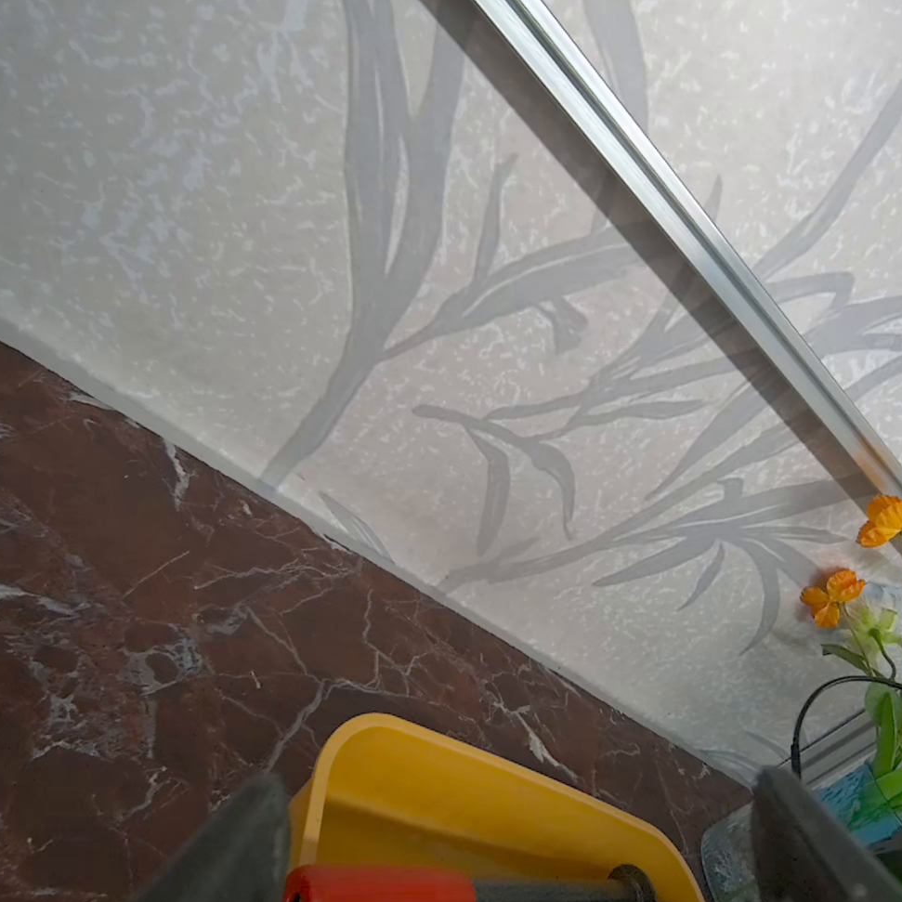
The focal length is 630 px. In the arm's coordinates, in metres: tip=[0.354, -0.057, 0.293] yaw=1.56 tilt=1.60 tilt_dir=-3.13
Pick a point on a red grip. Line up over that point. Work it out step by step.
Red grip: pixel (334, 899)
Where the gripper would land: below the picture
Gap right in the picture ≈ 0.067 m
Gap up in the picture ≈ 0.096 m
Picture right, in the arm's axes = (cos(yaw), sin(yaw)) = (cos(1.56), sin(1.56)) = (0.011, 1.000)
Picture up, in the arm's axes = (-sin(yaw), cos(yaw)) = (-1.000, 0.011)
Move = gap right * picture right + gap up * picture up = 0.067 * (0.011, 1.000) + 0.096 * (-1.000, 0.011) = (-0.095, 0.068) m
Target = tip + move = (0.354, -0.057) + (-0.095, 0.068) = (0.259, 0.011) m
Length of the move = sqrt((-0.095)^2 + 0.068^2) = 0.117 m
Already lined up (within 0.02 m)? 0.117 >= 0.02, so no
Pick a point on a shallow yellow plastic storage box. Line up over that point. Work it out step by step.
Shallow yellow plastic storage box: pixel (409, 798)
Where the gripper would land: below the picture
Gap right in the picture ≈ 0.138 m
Gap up in the picture ≈ 0.215 m
Picture right, in the arm's axes = (cos(yaw), sin(yaw)) = (cos(1.56), sin(1.56)) = (0.011, 1.000)
Picture up, in the arm's axes = (-sin(yaw), cos(yaw)) = (-1.000, 0.011)
Move = gap right * picture right + gap up * picture up = 0.138 * (0.011, 1.000) + 0.215 * (-1.000, 0.011) = (-0.213, 0.140) m
Target = tip + move = (0.354, -0.057) + (-0.213, 0.140) = (0.141, 0.083) m
Length of the move = sqrt((-0.213)^2 + 0.140^2) = 0.255 m
Already lined up (within 0.02 m)? 0.255 >= 0.02, so no
